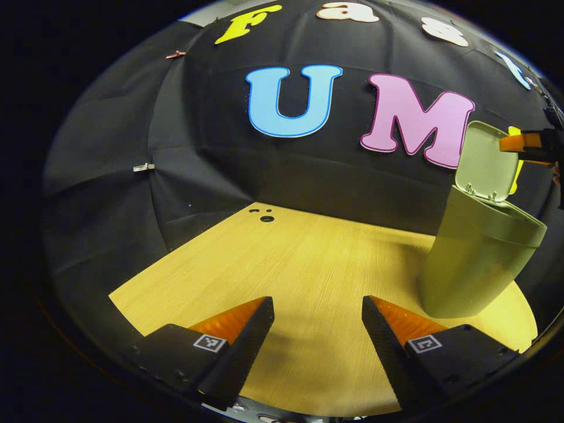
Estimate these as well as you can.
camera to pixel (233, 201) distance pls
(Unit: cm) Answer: 86.2cm
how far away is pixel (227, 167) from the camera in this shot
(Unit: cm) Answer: 78.0cm
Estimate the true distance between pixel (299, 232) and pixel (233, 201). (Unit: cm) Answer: 38.6cm
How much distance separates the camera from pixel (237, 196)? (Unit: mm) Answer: 850mm
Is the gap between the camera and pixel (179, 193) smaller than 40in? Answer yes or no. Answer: Yes
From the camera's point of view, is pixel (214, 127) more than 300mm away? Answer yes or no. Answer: Yes
